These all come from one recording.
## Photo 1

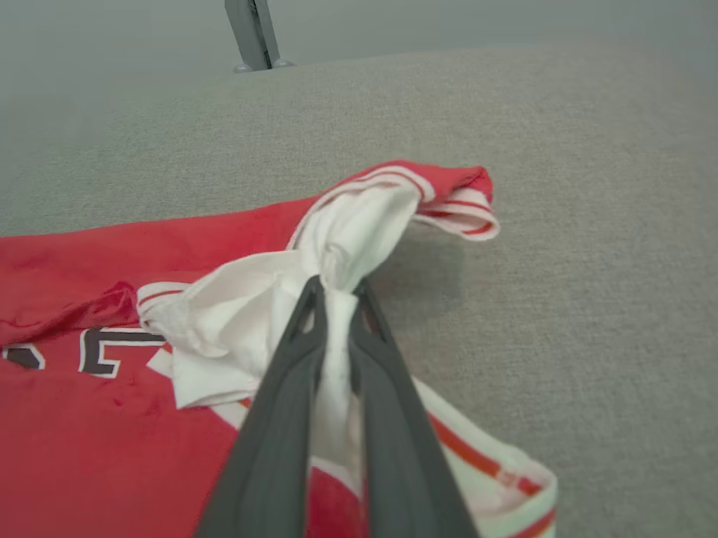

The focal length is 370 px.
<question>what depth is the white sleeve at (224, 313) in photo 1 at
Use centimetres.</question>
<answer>Along the camera's viewing axis, the white sleeve at (224, 313) in photo 1 is 13 cm out.</answer>
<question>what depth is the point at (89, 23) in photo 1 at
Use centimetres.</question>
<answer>The image puts the point at (89, 23) in photo 1 at a depth of 53 cm.</answer>
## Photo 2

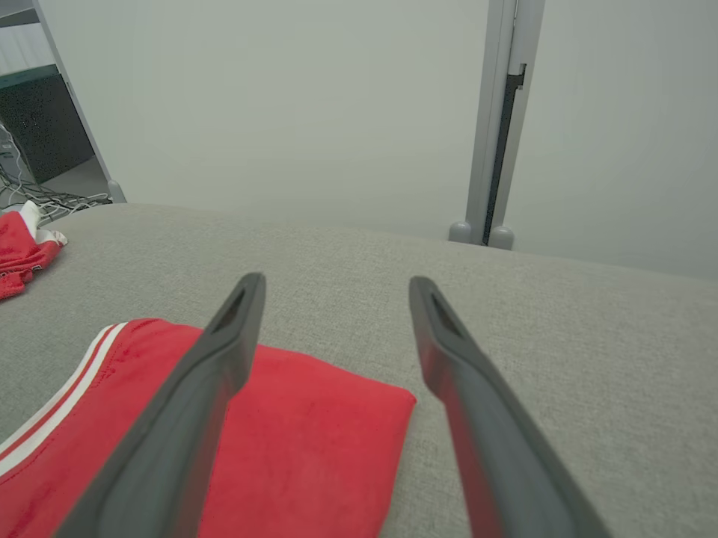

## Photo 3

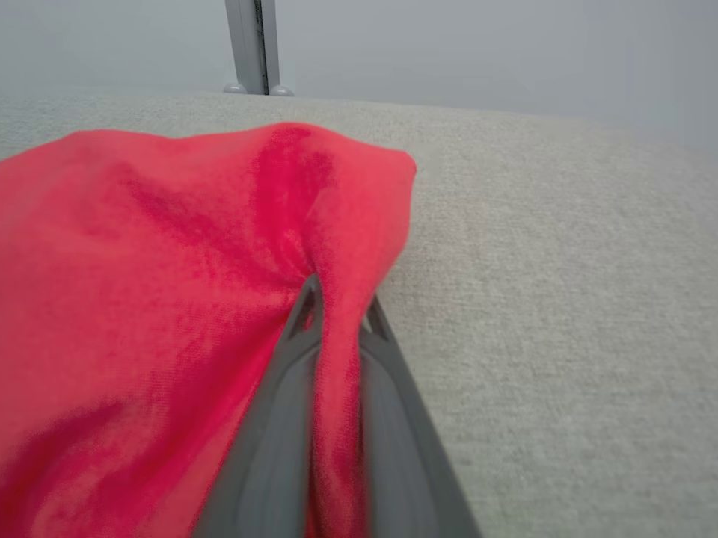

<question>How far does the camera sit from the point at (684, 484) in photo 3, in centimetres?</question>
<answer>The z-distance from the camera to the point at (684, 484) in photo 3 is 11 cm.</answer>
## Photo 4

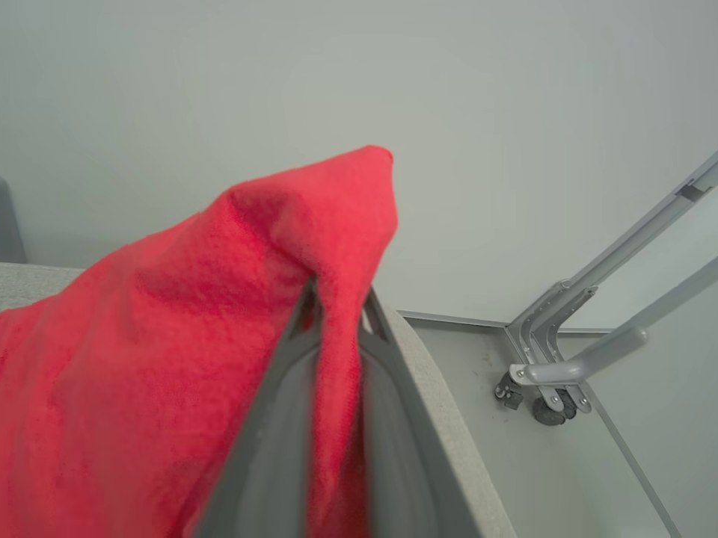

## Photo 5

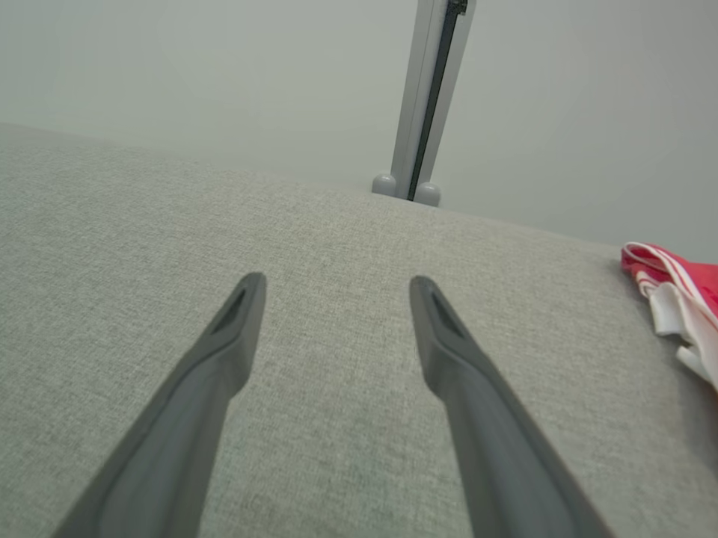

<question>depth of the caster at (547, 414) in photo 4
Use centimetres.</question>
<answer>The range from the camera to the caster at (547, 414) in photo 4 is 73 cm.</answer>
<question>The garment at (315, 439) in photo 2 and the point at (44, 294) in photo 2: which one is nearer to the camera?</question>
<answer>Comparing the garment at (315, 439) in photo 2 with the point at (44, 294) in photo 2, the nearer to the camera is the garment at (315, 439) in photo 2.</answer>
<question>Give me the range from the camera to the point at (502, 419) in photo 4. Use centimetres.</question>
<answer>The point at (502, 419) in photo 4 lies at roughly 72 cm from the camera.</answer>
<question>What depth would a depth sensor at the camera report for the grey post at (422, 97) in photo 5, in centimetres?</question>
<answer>From where the picture was taken, the grey post at (422, 97) in photo 5 is about 51 cm away.</answer>
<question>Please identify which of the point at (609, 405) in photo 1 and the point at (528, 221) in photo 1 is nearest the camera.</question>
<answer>Between the point at (609, 405) in photo 1 and the point at (528, 221) in photo 1, the lens is nearest to the point at (609, 405) in photo 1.</answer>
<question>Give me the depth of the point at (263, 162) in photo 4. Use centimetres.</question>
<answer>Measured from the camera, the point at (263, 162) in photo 4 is 46 cm away.</answer>
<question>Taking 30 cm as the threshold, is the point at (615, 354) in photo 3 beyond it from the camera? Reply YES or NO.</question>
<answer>NO</answer>
